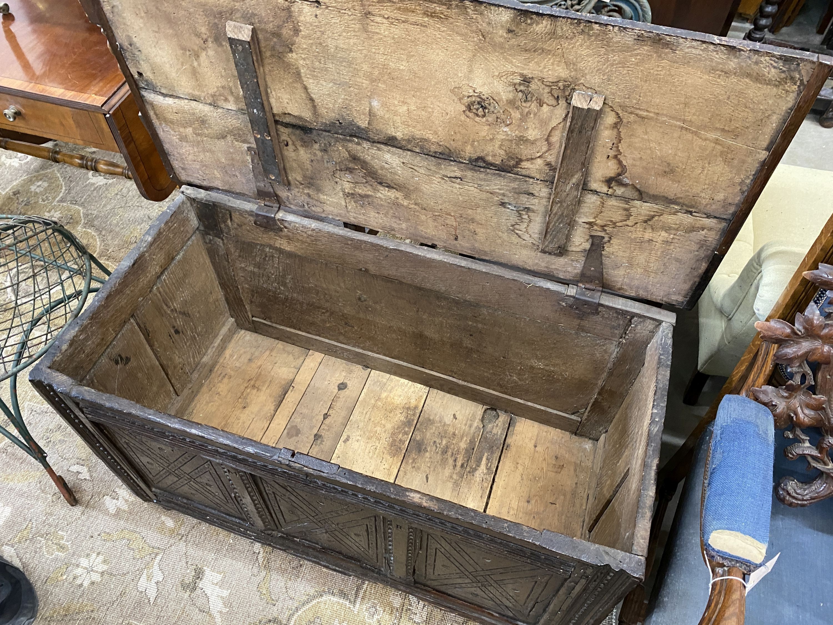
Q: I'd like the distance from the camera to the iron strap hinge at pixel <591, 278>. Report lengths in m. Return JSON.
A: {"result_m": 1.620}
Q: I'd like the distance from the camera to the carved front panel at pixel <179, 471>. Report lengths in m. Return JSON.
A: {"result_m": 1.655}
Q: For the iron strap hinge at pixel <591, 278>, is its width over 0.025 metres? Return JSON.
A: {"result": true}
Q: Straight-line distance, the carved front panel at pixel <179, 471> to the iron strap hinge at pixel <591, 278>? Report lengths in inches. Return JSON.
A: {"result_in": 35.8}
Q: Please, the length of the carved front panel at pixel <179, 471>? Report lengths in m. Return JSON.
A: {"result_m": 0.335}
